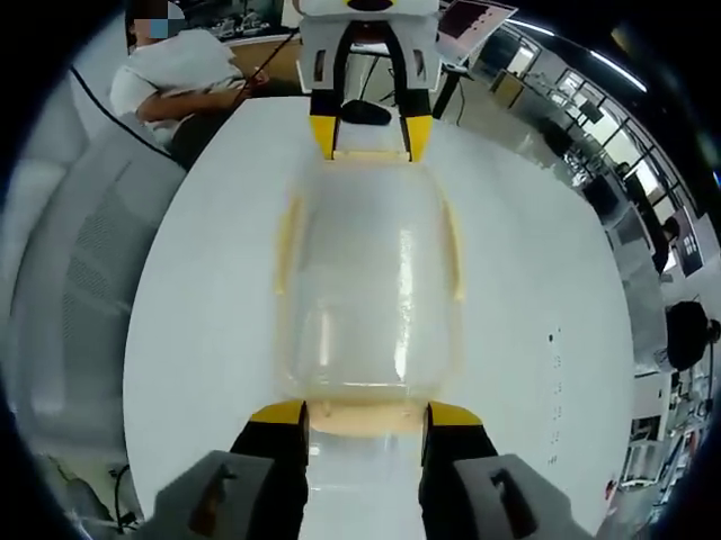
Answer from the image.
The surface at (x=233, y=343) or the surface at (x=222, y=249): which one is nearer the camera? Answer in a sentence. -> Weighing the surface at (x=233, y=343) against the surface at (x=222, y=249) for camera distance, the nearer is the surface at (x=233, y=343).
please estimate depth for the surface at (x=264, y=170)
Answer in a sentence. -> The scene depth at the surface at (x=264, y=170) is 292 millimeters.
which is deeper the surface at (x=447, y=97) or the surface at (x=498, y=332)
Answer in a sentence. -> From the camera's viewpoint, the farther of the surface at (x=447, y=97) and the surface at (x=498, y=332) is the surface at (x=447, y=97).
